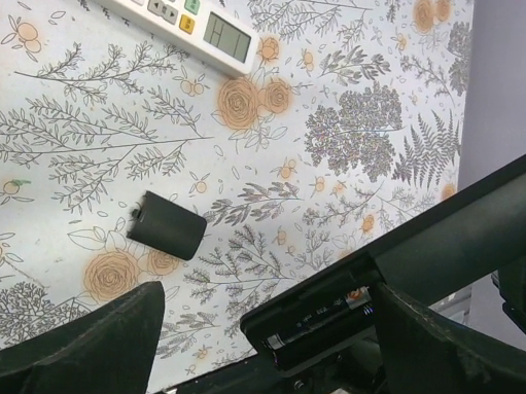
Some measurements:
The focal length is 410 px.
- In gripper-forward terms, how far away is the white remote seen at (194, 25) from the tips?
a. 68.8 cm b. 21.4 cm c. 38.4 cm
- b.
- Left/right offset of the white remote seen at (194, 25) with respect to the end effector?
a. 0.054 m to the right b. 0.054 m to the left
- b.
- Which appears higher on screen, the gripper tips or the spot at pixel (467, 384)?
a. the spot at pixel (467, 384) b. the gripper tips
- b.
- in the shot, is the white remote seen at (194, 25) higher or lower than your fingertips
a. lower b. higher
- b.
